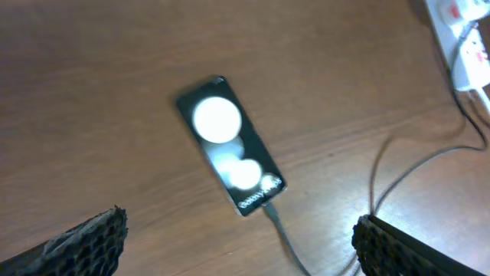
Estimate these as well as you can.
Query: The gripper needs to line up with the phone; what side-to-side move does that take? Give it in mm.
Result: About 12 millimeters to the left.
